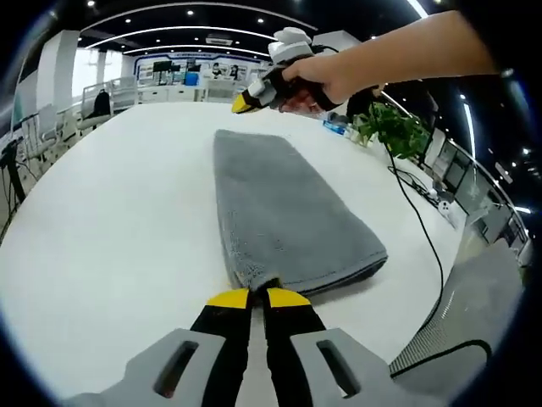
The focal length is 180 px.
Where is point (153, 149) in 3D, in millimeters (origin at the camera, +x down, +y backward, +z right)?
(-116, -297, -229)

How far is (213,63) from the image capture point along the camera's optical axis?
404.9 cm

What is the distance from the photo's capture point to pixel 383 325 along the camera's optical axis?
0.128 metres

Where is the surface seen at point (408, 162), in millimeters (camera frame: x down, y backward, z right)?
(-396, -1185, 1241)

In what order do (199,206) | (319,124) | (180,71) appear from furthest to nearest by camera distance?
(180,71) > (319,124) > (199,206)

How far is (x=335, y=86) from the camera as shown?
0.626 feet

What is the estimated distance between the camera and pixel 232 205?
18.9 cm

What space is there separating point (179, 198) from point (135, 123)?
1.536 ft

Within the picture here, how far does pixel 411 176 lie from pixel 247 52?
19.641 ft

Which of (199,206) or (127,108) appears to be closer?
(199,206)

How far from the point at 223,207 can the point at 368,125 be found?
0.834 metres

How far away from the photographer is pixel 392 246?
0.235m

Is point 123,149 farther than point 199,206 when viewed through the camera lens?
Yes

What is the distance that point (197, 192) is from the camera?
0.228 m

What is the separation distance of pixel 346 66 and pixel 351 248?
0.216 metres

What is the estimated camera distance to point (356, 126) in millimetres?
782

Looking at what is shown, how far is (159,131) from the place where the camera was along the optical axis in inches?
15.12

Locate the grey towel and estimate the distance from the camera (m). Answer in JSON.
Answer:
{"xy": [283, 212], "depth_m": 0.198}

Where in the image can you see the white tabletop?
[110, 229]
